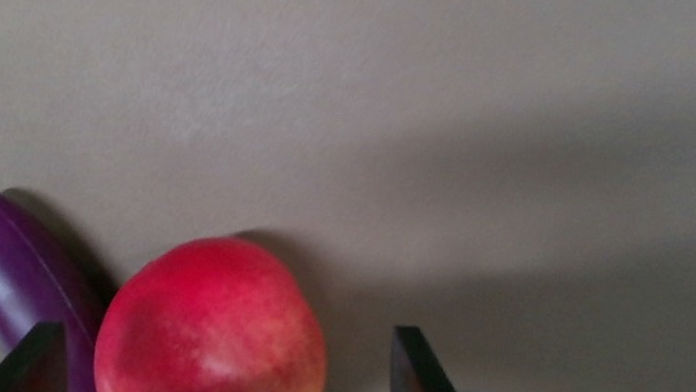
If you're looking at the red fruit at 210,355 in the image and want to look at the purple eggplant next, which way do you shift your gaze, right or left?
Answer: left
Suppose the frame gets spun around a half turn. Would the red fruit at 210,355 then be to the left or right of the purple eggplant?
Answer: left
